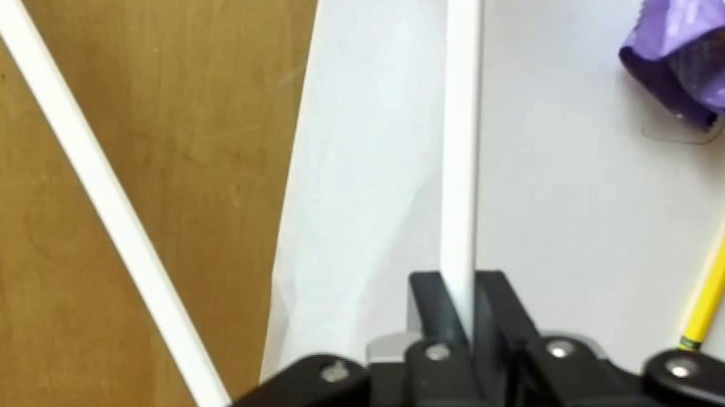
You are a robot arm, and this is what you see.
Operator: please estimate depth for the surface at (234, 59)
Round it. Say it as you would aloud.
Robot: Twenty-two centimetres
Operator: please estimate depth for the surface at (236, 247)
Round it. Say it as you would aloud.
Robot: Twenty-three centimetres
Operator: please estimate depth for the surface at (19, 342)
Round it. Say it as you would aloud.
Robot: Twenty-two centimetres
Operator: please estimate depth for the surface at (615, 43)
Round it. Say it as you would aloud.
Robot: Twenty-five centimetres
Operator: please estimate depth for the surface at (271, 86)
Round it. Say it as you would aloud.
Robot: Twenty-two centimetres
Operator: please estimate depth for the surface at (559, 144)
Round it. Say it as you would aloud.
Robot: Twenty-five centimetres
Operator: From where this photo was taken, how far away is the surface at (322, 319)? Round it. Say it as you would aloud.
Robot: Twenty-four centimetres
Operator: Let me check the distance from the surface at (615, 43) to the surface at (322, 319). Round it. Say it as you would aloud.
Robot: Thirteen centimetres
